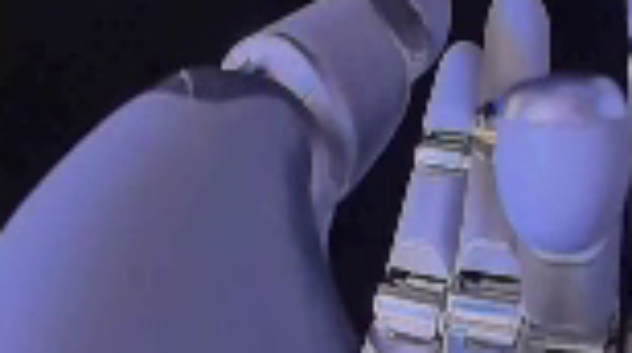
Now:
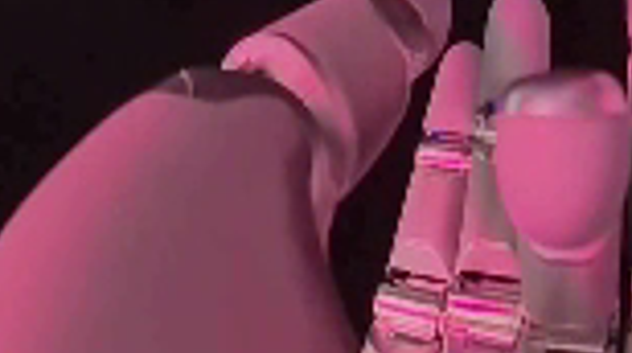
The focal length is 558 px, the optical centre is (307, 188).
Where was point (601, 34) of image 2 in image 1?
out of view
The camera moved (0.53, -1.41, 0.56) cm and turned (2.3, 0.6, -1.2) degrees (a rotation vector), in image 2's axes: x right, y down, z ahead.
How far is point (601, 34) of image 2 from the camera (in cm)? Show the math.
Match in image 1: out of view, so can't triangulate
Estimated depth ~ 61.6 cm
